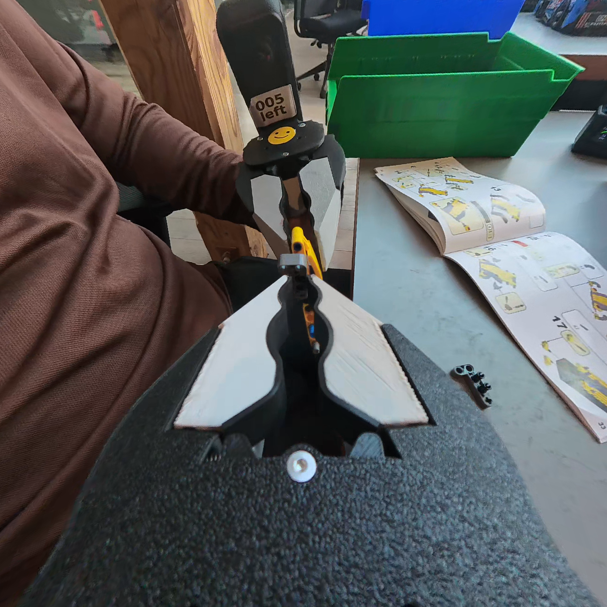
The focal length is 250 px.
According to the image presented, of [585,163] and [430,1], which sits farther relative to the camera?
[430,1]

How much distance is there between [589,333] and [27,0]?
5190 millimetres

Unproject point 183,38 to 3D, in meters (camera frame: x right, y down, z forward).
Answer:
(-0.245, -0.543, 0.522)

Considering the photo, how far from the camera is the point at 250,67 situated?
0.603 feet

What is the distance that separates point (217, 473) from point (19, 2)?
5.098m

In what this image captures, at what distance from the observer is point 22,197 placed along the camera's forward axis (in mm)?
167

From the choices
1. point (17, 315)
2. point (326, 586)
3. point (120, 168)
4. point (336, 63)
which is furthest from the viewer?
point (336, 63)

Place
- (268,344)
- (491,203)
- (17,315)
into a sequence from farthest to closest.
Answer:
(491,203) > (17,315) > (268,344)

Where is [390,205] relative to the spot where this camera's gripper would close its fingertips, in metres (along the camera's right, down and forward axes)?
(0.113, -0.112, 0.174)

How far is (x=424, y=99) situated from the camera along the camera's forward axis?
1.061 feet

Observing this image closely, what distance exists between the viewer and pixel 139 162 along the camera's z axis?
321mm

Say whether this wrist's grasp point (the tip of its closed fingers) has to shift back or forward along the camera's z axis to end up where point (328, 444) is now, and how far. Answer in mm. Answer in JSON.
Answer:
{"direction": "forward", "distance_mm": 87}

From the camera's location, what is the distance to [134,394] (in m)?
0.179

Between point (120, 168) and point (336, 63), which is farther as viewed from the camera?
point (336, 63)

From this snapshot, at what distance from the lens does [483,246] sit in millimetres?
273

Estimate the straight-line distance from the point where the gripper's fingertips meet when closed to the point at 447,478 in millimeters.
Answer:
116

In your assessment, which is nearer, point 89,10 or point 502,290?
point 502,290

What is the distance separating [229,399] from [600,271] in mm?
351

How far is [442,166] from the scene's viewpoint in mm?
370

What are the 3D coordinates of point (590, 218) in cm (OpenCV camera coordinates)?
(33.6, -10.0, 29.8)

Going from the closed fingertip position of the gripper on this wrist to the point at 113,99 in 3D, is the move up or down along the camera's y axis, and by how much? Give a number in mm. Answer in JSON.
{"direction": "up", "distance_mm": 219}

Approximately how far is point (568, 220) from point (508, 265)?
0.136m

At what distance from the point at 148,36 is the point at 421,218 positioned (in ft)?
2.246

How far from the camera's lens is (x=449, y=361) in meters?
0.205

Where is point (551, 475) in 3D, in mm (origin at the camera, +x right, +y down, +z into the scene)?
(156, 108, 160)

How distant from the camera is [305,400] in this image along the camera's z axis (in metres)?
0.276

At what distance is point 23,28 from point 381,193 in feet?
1.221
